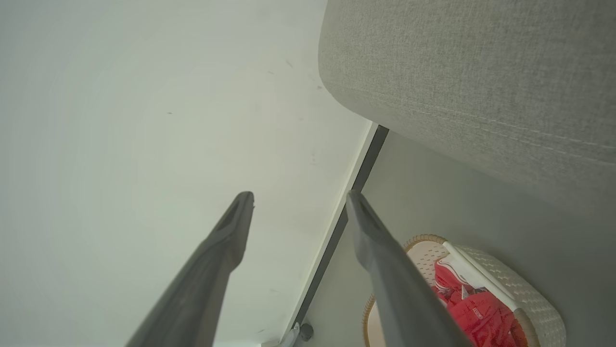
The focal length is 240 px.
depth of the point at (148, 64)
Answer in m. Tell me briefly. Somewhere near 0.486 meters.
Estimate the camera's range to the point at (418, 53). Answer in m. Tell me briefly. Close to 0.188 meters.
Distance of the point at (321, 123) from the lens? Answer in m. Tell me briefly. The point at (321, 123) sits about 0.645 meters away.
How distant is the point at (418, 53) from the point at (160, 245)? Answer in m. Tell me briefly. Estimated: 0.810 meters.
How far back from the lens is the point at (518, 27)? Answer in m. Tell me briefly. The depth is 0.118 meters.
